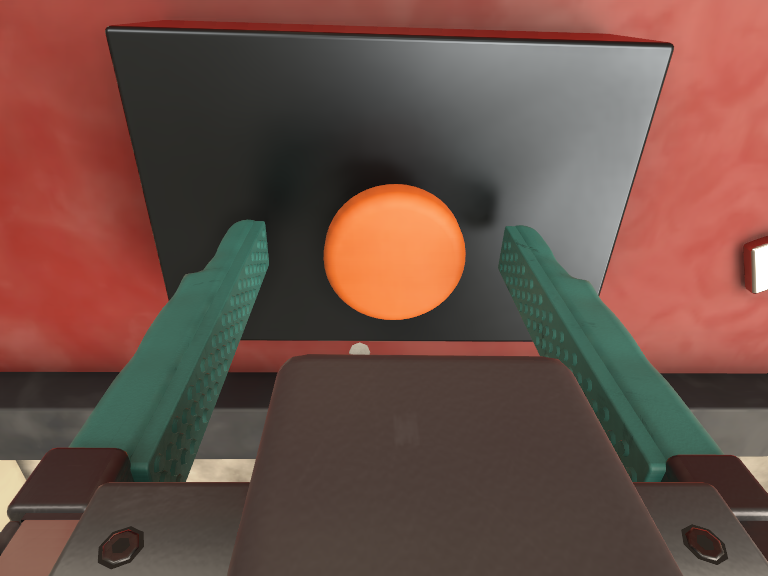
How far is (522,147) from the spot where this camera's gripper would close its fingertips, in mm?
59

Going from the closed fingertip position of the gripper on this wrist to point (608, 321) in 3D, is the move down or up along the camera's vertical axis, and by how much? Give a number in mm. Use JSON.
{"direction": "down", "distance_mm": 23}

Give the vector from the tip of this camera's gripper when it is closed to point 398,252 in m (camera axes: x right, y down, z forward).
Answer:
(0.004, 0.004, -0.024)

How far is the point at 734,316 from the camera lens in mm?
272

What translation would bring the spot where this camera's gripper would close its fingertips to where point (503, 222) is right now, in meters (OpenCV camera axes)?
(0.045, -0.010, 0.016)

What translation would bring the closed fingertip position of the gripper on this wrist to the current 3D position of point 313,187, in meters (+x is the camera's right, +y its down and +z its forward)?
(-0.026, -0.021, 0.007)

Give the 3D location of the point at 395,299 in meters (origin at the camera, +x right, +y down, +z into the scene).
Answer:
(0.004, 0.004, 0.153)

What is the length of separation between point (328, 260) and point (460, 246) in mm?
40

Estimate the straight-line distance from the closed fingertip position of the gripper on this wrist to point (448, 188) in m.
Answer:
0.033

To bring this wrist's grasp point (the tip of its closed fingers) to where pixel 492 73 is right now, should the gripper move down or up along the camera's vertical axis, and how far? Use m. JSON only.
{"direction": "up", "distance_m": 0.055}

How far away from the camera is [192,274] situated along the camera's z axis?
0.419 feet

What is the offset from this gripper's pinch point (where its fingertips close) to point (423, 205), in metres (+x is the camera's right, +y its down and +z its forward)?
(0.011, -0.009, -0.030)

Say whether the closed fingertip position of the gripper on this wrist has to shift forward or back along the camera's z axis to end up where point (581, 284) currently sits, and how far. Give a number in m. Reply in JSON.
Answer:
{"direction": "back", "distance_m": 0.038}

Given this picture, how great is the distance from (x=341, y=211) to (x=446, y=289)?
41 millimetres

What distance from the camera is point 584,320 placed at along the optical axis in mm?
114

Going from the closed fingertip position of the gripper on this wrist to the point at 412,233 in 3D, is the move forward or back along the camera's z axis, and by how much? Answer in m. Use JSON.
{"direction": "back", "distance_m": 0.027}

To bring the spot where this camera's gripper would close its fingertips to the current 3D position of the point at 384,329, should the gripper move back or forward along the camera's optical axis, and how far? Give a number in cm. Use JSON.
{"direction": "forward", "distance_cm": 4.0}

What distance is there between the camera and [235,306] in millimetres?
127

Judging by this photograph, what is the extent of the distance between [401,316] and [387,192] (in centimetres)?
4.1

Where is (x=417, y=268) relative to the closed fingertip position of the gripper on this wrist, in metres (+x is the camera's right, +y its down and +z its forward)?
(0.010, 0.009, -0.021)
